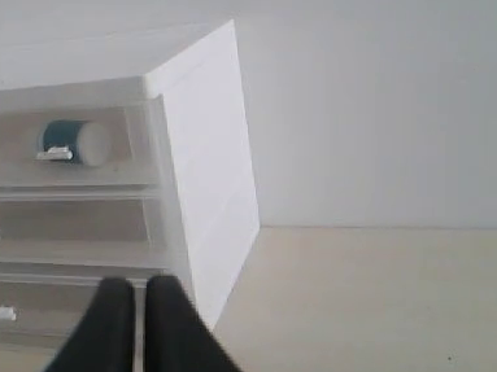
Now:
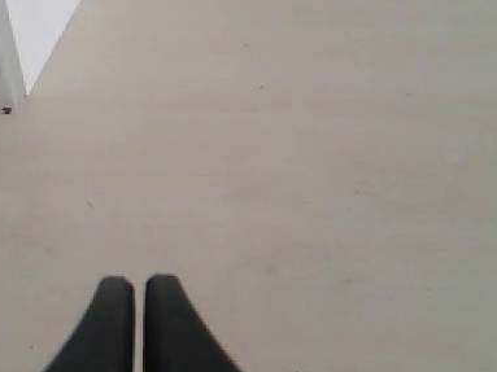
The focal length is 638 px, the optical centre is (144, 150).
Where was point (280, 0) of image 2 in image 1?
[460, 253]
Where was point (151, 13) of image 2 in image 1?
[322, 263]
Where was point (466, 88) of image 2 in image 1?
out of view
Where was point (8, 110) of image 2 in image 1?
hidden
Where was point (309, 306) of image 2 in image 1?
out of view
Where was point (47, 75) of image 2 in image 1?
[222, 326]
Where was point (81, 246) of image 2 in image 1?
out of view
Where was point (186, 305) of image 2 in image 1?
on the gripper
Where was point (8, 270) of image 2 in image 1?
out of view
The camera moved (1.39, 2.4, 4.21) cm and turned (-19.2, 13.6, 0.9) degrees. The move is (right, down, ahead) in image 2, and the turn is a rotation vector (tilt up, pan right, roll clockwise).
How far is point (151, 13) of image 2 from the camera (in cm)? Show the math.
In image 1: (322, 263)
Lens distortion: small
With the camera's turn undone = (322, 263) rotated by (19.2, -13.6, -0.9) degrees = (165, 44)
Parallax in y = 44 - 13 = 31 px
Pixels from centre = 44 - 150 = -106 px
Depth = (focal length × move down - pixels from centre × move ahead) / parallax = (638 × 2.4 - (-106) × 4.21) / 31 = (1531.2 - (-446.26)) / 31 = 1977.46 / 31 = 63.8 cm
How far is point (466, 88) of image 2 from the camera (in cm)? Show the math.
In image 1: out of view, so can't triangulate
Depth by eye ≈ 47.7 cm
